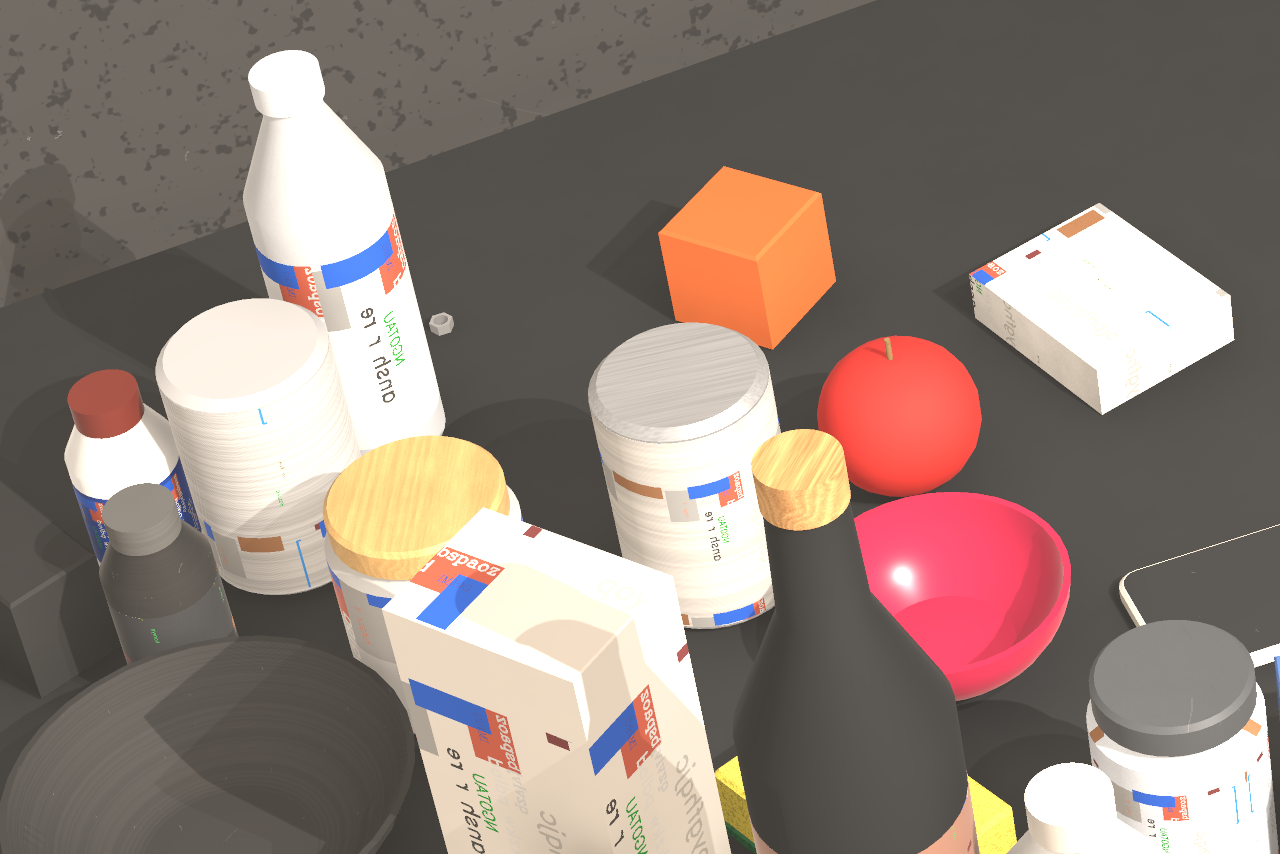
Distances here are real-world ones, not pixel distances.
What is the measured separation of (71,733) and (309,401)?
16.9 centimetres

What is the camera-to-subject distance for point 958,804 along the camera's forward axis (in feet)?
4.681

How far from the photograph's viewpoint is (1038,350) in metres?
1.831

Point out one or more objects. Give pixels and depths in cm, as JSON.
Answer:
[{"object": "bottle", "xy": [159, 575], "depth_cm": 170.9}]

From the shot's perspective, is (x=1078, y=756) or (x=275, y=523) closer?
(x=1078, y=756)

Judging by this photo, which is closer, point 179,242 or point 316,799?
point 316,799

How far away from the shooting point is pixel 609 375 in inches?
67.15

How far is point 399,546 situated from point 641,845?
0.574 feet

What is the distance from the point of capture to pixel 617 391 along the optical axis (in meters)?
1.697

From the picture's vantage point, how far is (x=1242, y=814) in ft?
5.040

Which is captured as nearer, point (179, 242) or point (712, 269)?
point (712, 269)

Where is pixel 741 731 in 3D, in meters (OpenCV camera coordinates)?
(0.034, 0.102, 1.416)

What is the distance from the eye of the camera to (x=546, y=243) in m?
1.965

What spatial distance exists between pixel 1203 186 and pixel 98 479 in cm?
52.2

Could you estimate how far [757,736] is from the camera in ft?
4.610

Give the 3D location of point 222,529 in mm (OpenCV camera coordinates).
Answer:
(-177, 43, 1784)

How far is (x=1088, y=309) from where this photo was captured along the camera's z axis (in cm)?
182.1

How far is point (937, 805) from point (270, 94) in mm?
493
